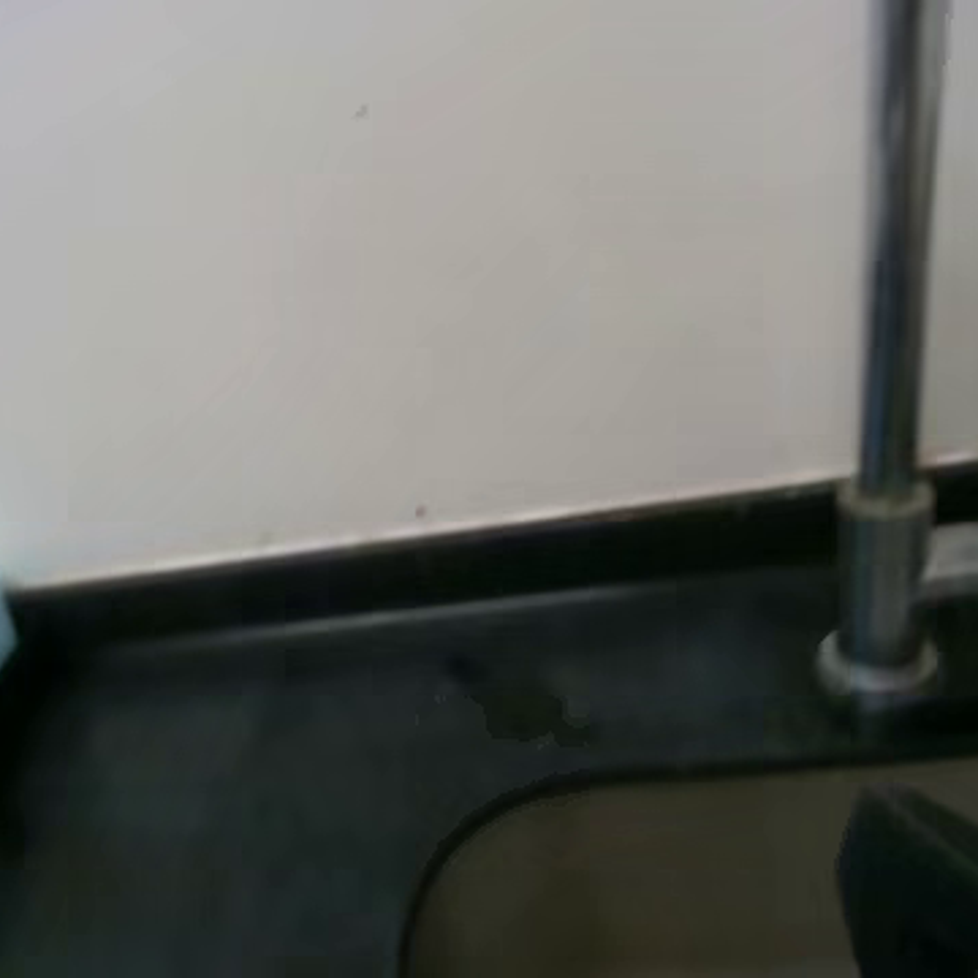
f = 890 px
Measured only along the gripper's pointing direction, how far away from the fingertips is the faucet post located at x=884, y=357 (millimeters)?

261

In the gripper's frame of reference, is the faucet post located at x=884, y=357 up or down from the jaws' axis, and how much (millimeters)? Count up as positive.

-42

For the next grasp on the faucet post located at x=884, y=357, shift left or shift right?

right

